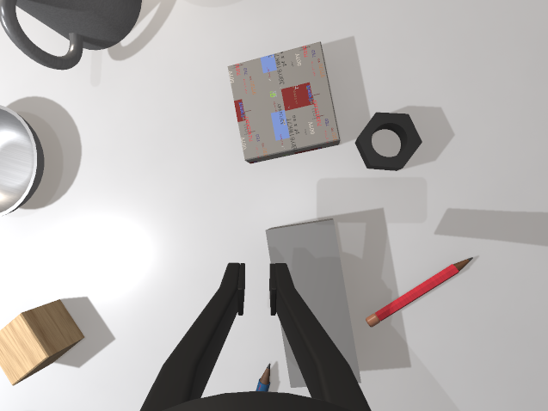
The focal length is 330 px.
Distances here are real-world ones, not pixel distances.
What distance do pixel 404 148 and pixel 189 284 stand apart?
0.201 meters

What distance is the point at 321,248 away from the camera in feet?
0.778

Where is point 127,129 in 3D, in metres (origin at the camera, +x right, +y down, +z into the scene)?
(-0.129, -0.067, 0.292)

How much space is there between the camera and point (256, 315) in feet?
0.901

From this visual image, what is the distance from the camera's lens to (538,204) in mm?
245

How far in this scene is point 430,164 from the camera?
0.838 ft

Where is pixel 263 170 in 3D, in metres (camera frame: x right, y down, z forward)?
(-0.009, -0.029, 0.274)

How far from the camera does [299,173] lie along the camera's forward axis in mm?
270

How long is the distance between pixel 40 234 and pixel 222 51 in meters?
0.234

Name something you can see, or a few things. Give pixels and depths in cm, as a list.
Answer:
- pencil (416, 292): 25.0 cm
- mug (66, 7): 23.7 cm
- box (284, 104): 25.0 cm
- nut (397, 126): 24.4 cm
- cube (34, 340): 25.8 cm
- block (316, 285): 23.8 cm

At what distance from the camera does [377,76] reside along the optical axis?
0.857ft

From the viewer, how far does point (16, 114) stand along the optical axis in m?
0.276

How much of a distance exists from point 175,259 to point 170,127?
11.3 cm

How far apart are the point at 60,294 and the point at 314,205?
0.799ft

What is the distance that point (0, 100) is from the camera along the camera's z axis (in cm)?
31.1
